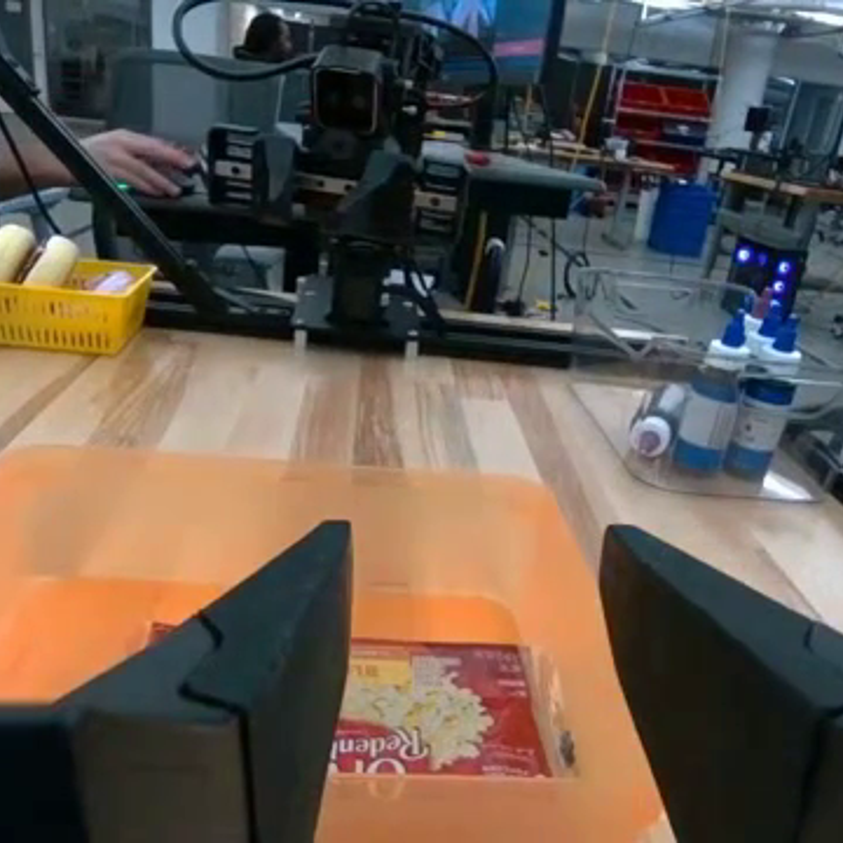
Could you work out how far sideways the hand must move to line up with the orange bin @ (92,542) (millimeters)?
left 165 millimeters

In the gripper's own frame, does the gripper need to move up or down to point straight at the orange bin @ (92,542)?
down

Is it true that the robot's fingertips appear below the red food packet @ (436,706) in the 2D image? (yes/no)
no

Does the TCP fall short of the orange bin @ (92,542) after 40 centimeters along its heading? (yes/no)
no

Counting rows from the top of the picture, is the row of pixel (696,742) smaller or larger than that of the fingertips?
larger

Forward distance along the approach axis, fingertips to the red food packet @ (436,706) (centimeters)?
14.7 centimeters

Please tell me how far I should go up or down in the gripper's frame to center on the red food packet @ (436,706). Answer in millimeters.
down 154 millimeters

